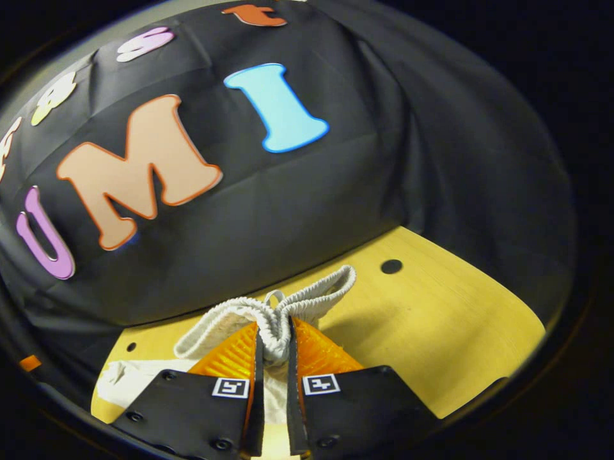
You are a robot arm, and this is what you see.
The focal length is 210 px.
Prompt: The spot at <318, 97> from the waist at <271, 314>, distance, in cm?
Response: Approx. 55.2 centimeters

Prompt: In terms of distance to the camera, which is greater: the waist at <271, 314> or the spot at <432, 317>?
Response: The spot at <432, 317>

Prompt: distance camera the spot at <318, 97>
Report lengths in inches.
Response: Approx. 17.0 inches

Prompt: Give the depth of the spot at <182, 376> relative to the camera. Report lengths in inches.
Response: Approx. 1.9 inches

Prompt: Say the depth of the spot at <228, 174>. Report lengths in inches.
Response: Approx. 16.9 inches

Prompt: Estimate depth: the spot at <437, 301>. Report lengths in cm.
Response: Approx. 31.5 centimeters

